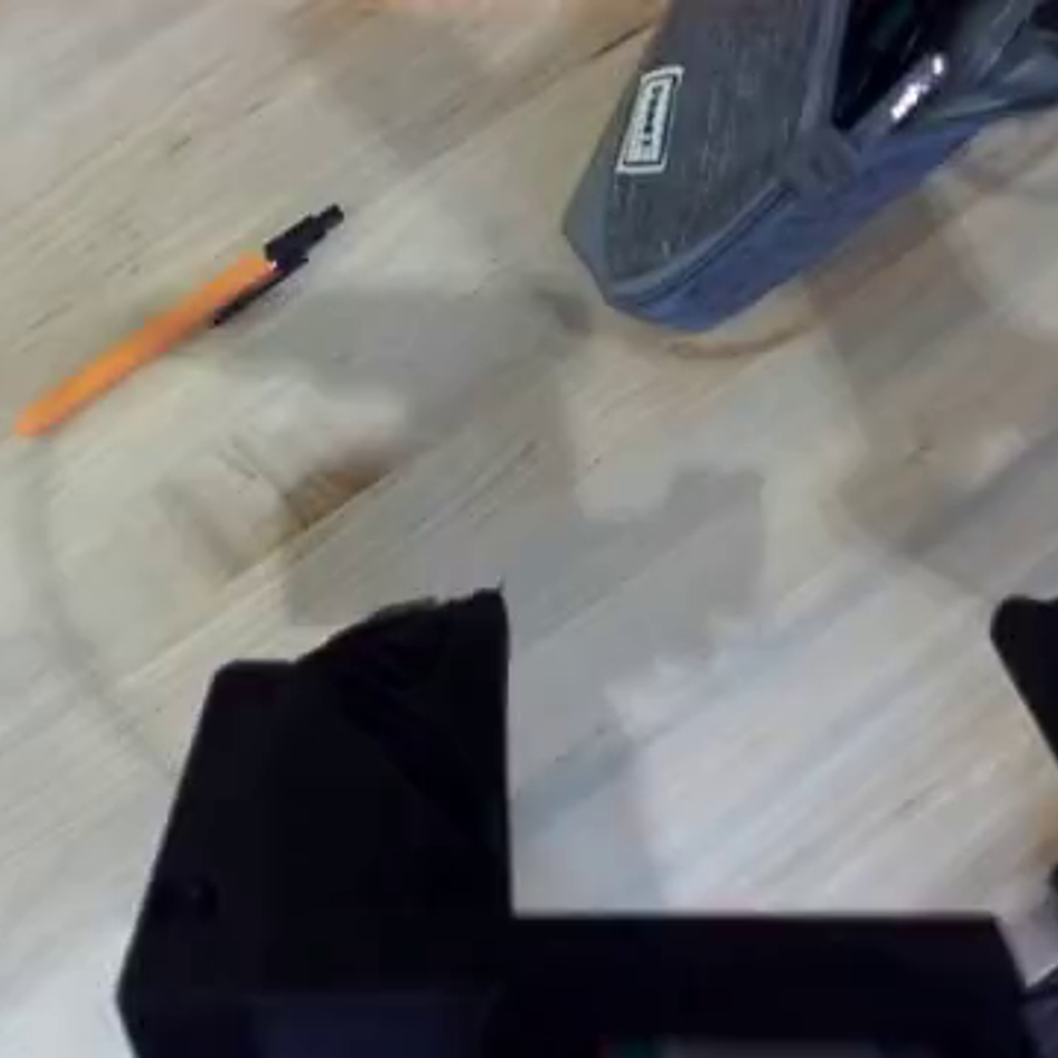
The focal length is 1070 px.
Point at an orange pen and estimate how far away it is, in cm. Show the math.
Pixel: (263, 268)
Edges: (22, 434), (342, 214)
Size in the image = sqrt((342 - 22)^2 + (434 - 214)^2) = 388 px
Actual size ≈ 14.7 cm
Depth = focal length * actual size / size in the image = 1070 * 14.7 / 388 = 40.5 cm
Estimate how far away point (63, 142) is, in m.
0.397
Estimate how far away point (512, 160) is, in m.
0.423
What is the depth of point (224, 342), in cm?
41.3
